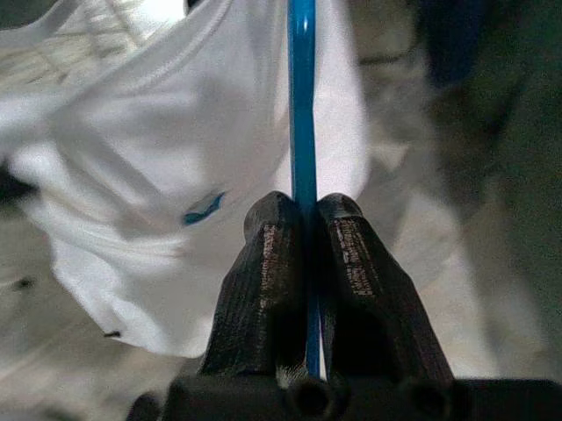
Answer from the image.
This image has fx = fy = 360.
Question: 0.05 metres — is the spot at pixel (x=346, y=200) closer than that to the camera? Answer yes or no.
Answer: No

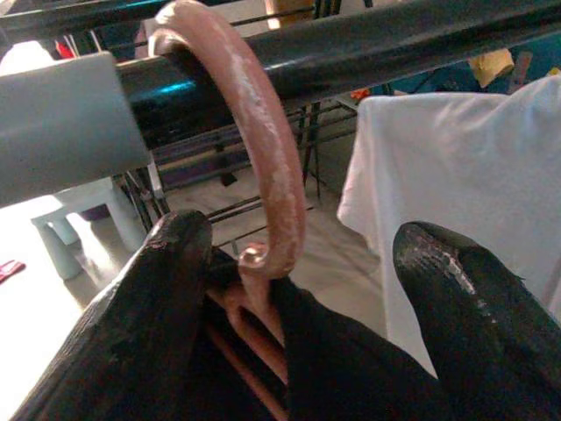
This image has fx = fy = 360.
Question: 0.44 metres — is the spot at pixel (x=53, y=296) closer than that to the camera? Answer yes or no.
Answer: No

